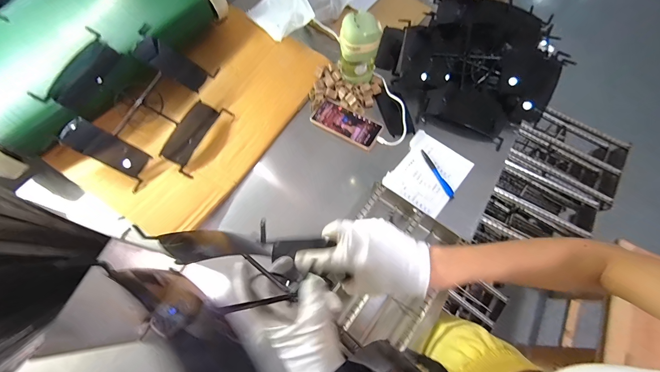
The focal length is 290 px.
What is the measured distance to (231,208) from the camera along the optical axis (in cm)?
59.5

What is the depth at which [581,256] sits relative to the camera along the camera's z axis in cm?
33.0

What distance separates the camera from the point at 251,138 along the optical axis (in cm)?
66.7

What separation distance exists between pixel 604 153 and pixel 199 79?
1.138 m

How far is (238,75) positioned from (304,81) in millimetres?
162

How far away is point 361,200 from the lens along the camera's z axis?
2.016ft

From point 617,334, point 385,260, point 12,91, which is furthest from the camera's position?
point 617,334

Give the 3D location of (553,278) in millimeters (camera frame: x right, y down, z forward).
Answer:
(258, 107, 335)

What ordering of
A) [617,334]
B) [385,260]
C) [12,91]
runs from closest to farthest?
[385,260] < [12,91] < [617,334]

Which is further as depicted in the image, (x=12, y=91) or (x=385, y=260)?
(x=12, y=91)

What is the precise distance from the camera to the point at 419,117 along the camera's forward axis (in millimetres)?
696

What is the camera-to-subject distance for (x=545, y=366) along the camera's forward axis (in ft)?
2.522

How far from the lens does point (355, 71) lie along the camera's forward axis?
690 mm

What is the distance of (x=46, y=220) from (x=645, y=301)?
27.54 inches

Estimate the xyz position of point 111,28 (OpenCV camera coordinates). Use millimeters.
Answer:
(-463, -333, 616)

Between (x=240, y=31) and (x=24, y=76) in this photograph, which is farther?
(x=240, y=31)

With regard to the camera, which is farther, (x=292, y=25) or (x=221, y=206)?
(x=292, y=25)

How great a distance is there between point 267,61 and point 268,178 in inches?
12.61

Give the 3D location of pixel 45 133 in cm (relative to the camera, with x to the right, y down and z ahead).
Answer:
(-56.0, -10.3, 57.2)

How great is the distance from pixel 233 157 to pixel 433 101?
0.538 metres

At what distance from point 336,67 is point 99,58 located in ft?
1.647

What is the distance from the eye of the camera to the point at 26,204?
38.2 centimetres

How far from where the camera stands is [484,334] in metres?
0.430
